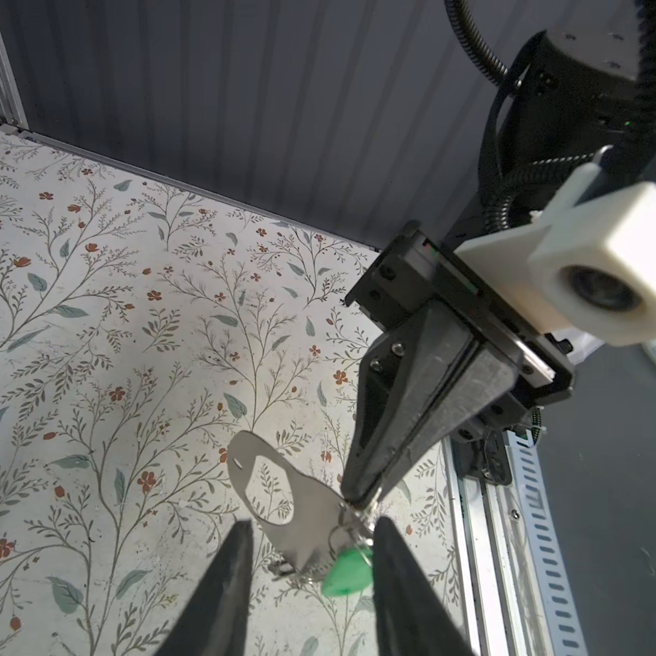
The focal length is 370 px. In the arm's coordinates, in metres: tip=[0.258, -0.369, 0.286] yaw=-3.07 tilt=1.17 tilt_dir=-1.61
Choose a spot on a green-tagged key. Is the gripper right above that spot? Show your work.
Green-tagged key: at (348, 579)
Going straight down, the gripper lands at: (227, 622)
Offset right in the picture ≈ 0.029 m
Offset up in the picture ≈ 0.000 m
Picture right, in the arm's axes = (cos(yaw), sin(yaw)) = (cos(-3.07), sin(-3.07)) = (-0.997, -0.072)
Picture up, in the arm's axes = (-sin(yaw), cos(yaw)) = (0.072, -0.997)
Move = offset right · picture right + offset up · picture up = 0.029 · (-0.997, -0.072) + 0.000 · (0.072, -0.997) = (-0.029, -0.002) m
Goal = tip + move = (0.258, -0.369) + (-0.029, -0.002) = (0.229, -0.371) m
Length of the move = √((-0.029)² + (-0.002)²) = 0.029 m
Lined up (within 0.02 m)? 0.029 ≥ 0.02, so no
